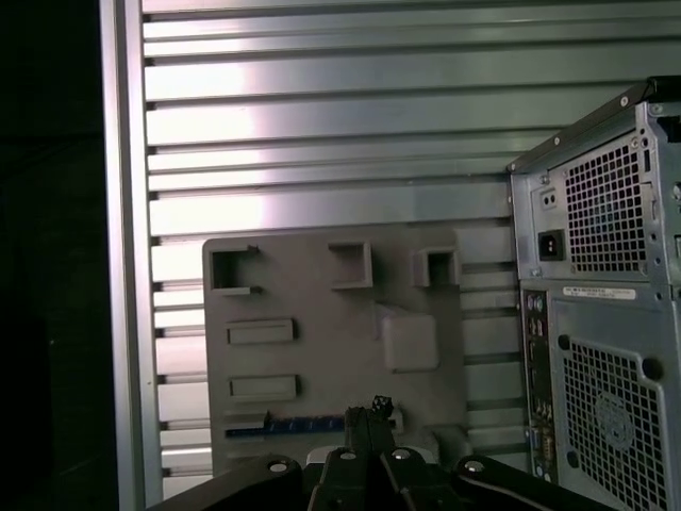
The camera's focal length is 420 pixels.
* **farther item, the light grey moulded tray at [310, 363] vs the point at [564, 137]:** light grey moulded tray at [310, 363]
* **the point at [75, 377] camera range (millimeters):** 1160
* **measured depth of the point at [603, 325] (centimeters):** 24.9
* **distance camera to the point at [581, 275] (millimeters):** 289
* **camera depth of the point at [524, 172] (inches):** 14.1
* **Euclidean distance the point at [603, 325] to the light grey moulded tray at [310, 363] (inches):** 8.5
